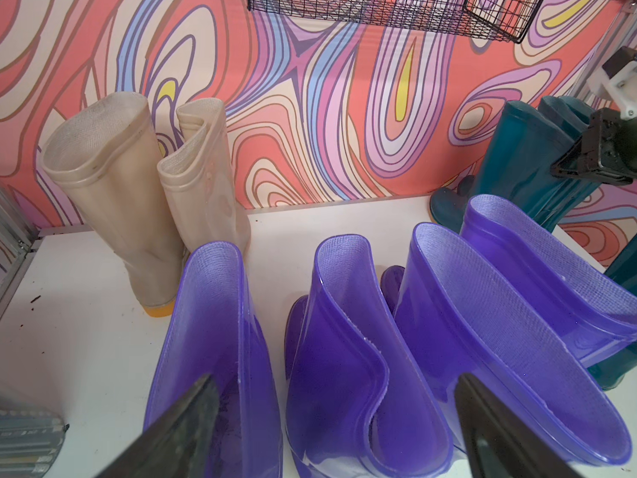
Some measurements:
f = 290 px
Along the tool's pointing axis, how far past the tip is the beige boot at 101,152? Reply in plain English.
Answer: Only counting the approach direction, the beige boot at 101,152 is forward of the fingertip plane by 20.8 centimetres.
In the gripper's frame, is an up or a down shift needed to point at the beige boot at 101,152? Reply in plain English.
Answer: To aim directly at the beige boot at 101,152, the end effector must shift, in its own frame, up.
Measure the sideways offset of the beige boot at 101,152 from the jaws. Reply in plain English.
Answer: The lateral shift required before the jaws line up with the beige boot at 101,152 is 22.0 centimetres left.
